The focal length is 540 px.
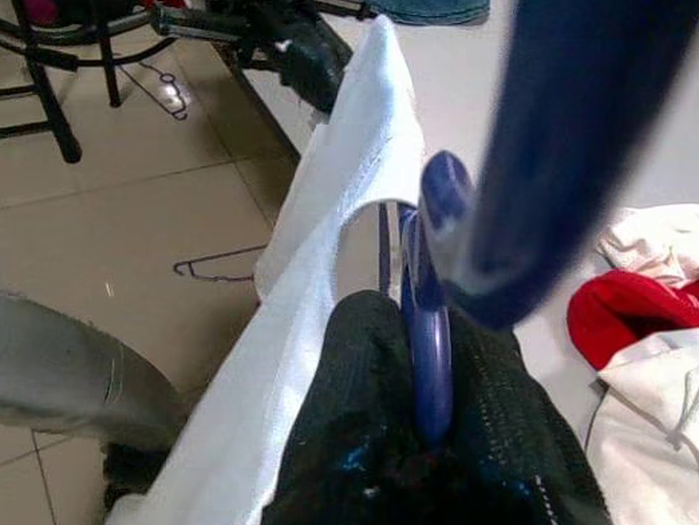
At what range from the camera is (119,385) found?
1.635 ft

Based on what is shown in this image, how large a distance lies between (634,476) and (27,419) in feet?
1.43

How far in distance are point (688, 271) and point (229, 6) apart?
36.9 cm

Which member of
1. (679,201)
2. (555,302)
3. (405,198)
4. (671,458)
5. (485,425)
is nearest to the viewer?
(485,425)

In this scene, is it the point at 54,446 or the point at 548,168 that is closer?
the point at 548,168

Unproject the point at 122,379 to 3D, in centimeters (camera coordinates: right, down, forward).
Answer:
(-20.9, 10.9, 50.4)

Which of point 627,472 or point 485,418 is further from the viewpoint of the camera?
point 627,472

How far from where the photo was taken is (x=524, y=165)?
0.07 meters

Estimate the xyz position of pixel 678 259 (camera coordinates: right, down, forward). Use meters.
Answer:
(0.252, -0.003, 0.393)

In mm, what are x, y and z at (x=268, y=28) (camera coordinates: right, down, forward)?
(-41, -120, 278)

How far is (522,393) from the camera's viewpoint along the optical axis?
64mm

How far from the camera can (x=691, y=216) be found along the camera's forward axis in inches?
17.50

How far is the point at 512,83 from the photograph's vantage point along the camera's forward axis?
0.06 meters

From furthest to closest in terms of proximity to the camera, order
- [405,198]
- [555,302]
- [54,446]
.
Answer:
[54,446], [555,302], [405,198]

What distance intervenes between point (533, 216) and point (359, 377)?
0.099 ft

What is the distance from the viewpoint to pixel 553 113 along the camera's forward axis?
60 millimetres

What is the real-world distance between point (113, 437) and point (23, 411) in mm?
114

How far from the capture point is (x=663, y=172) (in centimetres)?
51.0

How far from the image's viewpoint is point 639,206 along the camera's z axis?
46.9 cm

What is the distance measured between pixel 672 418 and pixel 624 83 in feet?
0.92

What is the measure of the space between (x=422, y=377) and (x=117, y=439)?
54.8 centimetres

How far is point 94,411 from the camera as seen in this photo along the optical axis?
0.47m

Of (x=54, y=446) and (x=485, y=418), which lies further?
(x=54, y=446)
